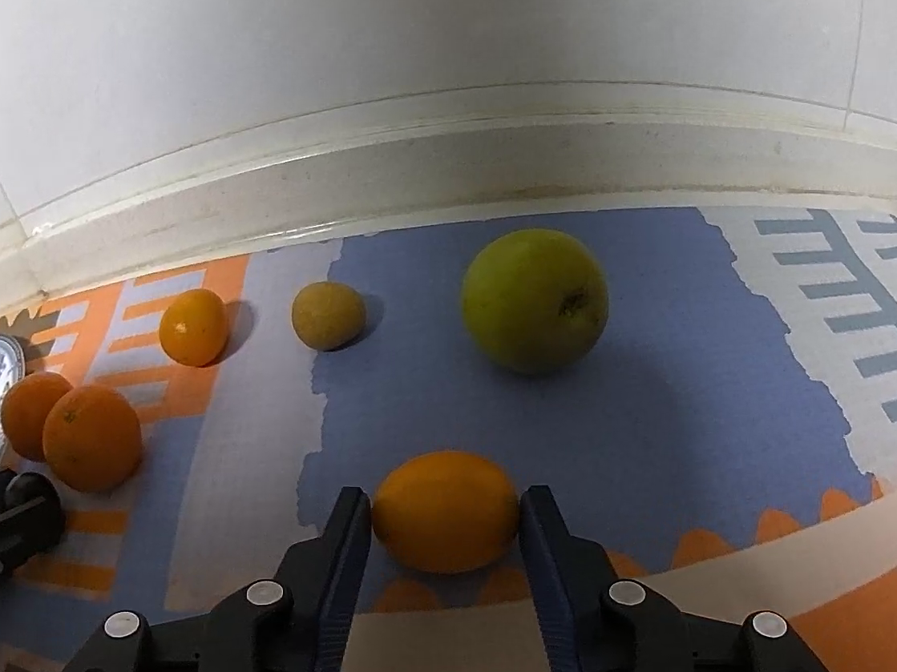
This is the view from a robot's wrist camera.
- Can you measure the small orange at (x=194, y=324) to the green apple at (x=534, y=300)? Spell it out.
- One hundred thirty-two millimetres.
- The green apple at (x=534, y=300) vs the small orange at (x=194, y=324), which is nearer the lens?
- The green apple.
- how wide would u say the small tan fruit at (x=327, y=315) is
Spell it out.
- Thirty millimetres.
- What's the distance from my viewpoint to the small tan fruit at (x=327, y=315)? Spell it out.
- One hundred seventy-nine millimetres.
